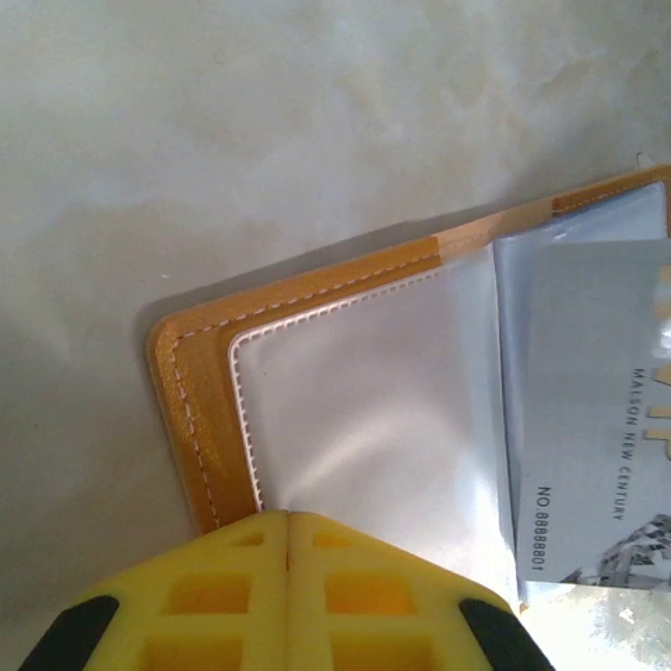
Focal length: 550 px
* **distance from fingertips to the pale credit card (mm):** 76
